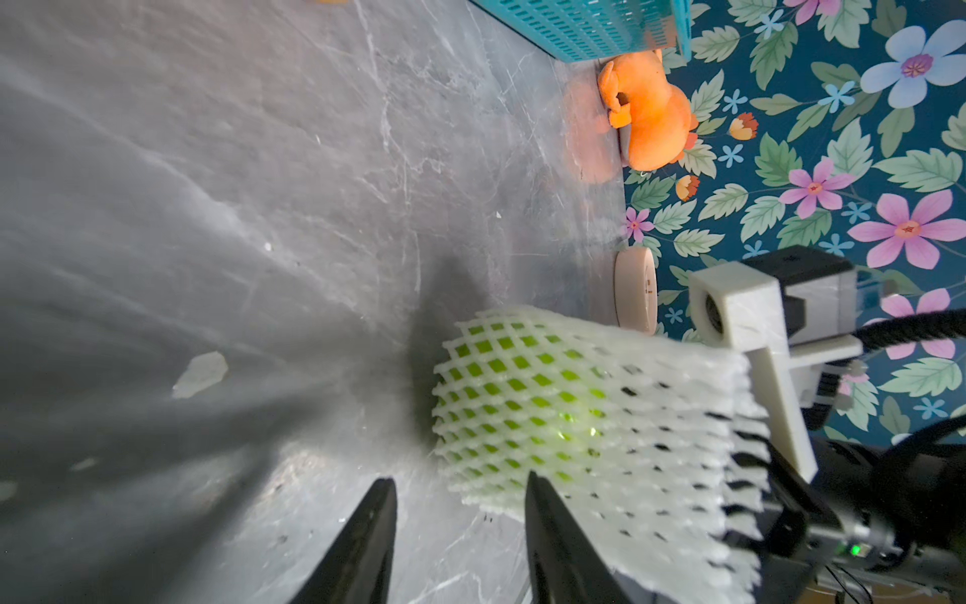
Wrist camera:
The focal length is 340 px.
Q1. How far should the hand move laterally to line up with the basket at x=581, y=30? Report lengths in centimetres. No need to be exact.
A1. 9 centimeters right

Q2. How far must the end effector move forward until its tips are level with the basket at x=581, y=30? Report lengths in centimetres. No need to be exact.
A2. approximately 25 centimeters

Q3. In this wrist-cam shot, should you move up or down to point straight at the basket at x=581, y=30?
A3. up

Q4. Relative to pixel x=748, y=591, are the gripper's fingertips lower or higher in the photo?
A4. higher

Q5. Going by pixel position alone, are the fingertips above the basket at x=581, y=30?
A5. no

